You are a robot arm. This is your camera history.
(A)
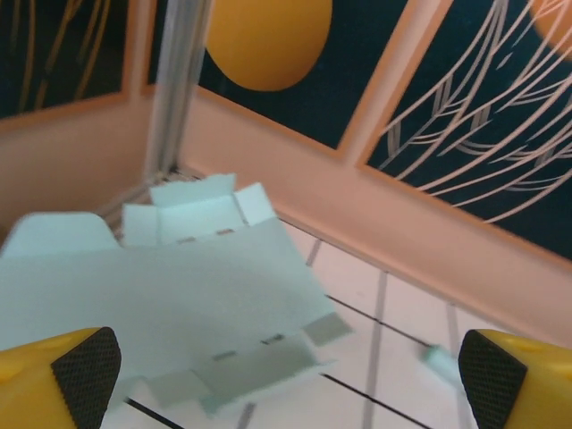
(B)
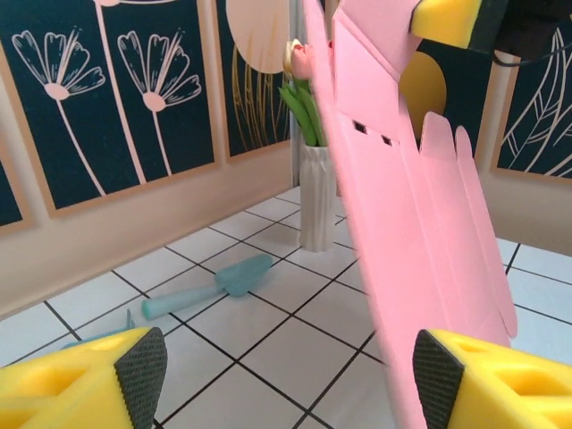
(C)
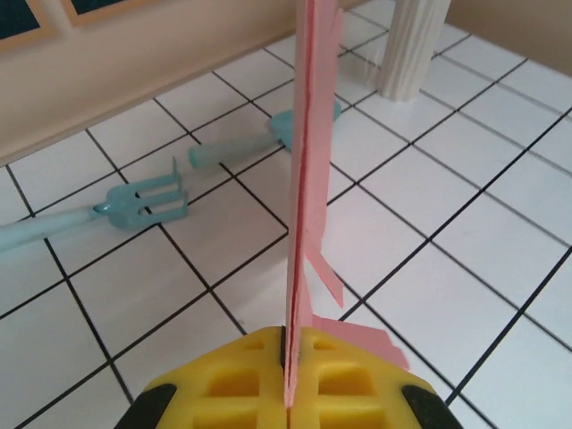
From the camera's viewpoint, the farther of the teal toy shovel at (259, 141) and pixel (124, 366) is the teal toy shovel at (259, 141).
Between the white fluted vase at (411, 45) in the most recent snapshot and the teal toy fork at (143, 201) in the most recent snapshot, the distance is 365 millimetres.
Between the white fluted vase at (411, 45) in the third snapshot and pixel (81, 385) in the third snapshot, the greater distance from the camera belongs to the white fluted vase at (411, 45) in the third snapshot.
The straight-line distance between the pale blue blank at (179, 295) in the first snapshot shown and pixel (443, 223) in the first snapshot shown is 351 millimetres.
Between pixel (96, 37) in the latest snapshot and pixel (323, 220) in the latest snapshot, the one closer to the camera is pixel (323, 220) in the latest snapshot.
